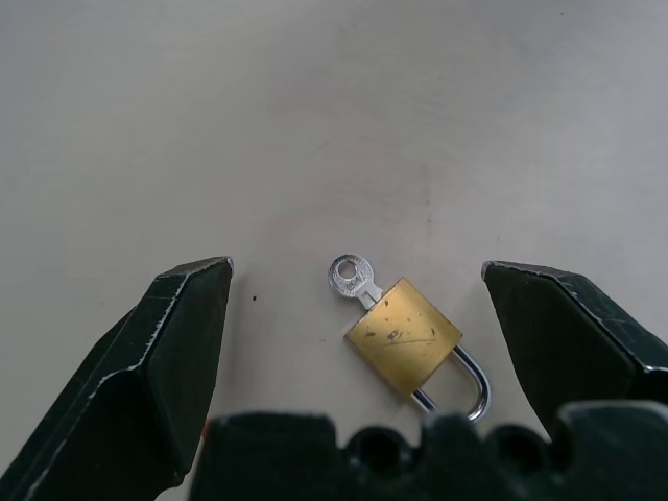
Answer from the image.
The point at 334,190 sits 4.9 in from the camera.
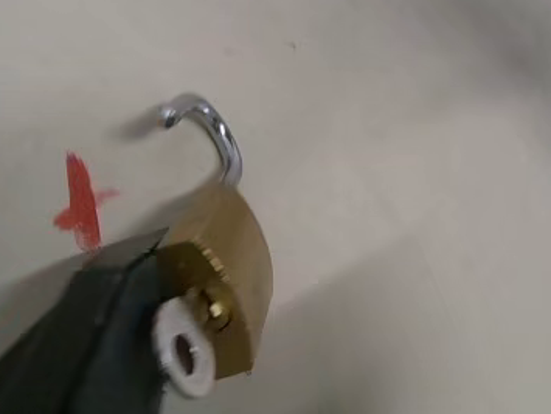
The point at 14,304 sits 3.3 in from the camera.
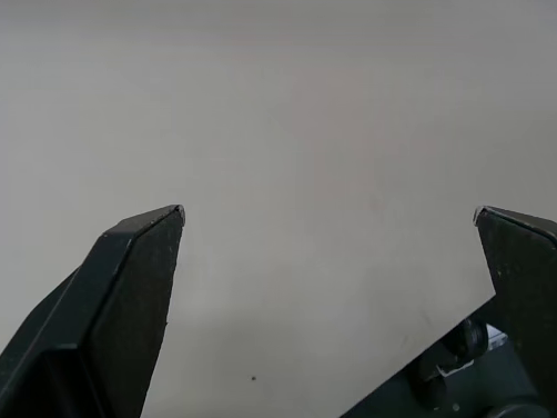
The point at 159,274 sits 3.4 in from the camera.
